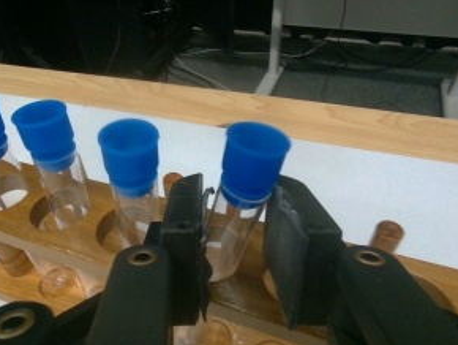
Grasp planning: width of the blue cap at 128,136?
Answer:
12 mm
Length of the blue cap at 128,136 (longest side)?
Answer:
18 mm
